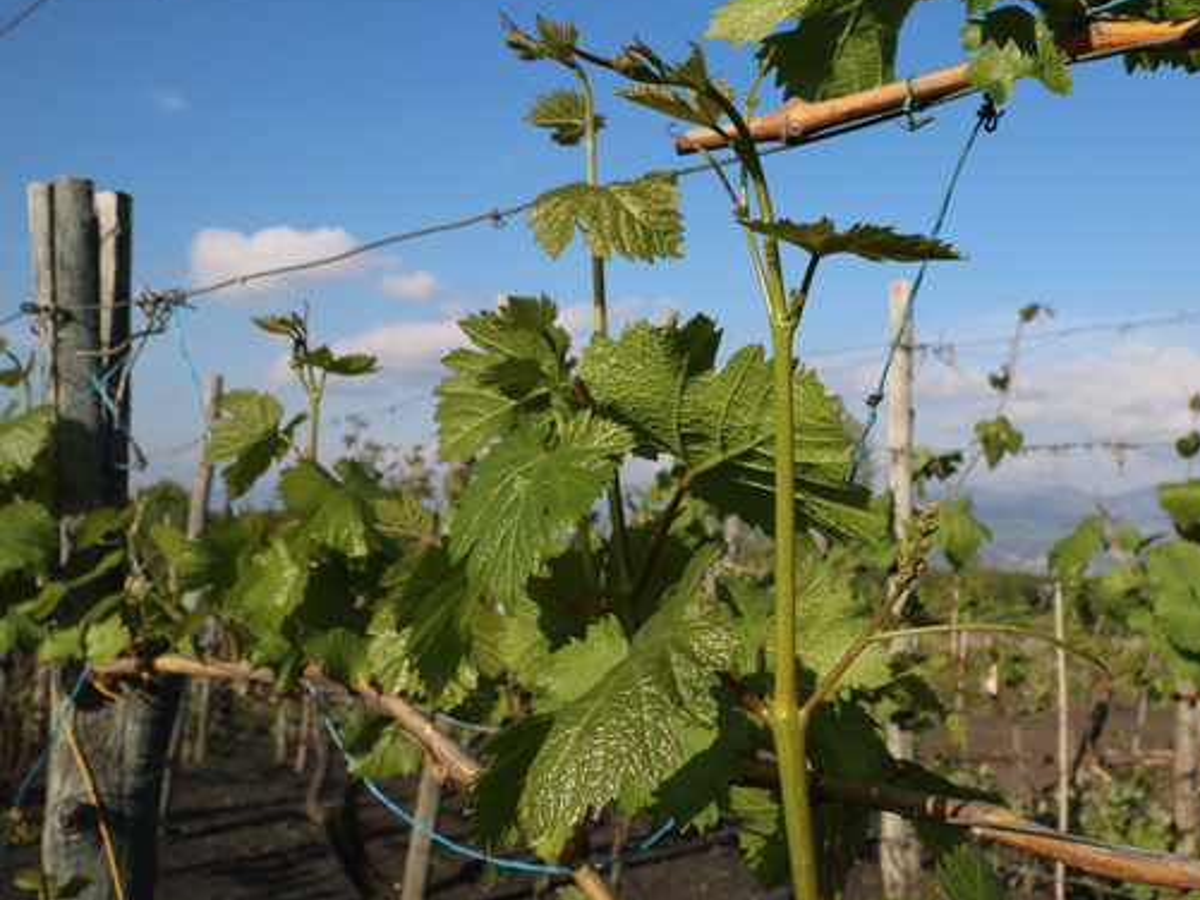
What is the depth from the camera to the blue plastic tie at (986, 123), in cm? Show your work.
Edge pixels: (993, 100), (845, 478)
True span across the line of sight ~ 41.9 cm
Apparent span = sqrt((993 - 845)**2 + (478 - 100)**2) = 406 px
Focal length ~ 880 px
Distance = focal length * true span / apparent span = 880 * 41.9 / 406 = 90.8 cm
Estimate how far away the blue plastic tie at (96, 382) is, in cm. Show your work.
Edge pixels: (131, 338), (114, 414)
True span across the line of sight ~ 25.0 cm
Apparent span = sqrt((131 - 114)**2 + (414 - 338)**2) = 78 px
Distance = focal length * true span / apparent span = 880 * 25.0 / 78 = 282.1 cm
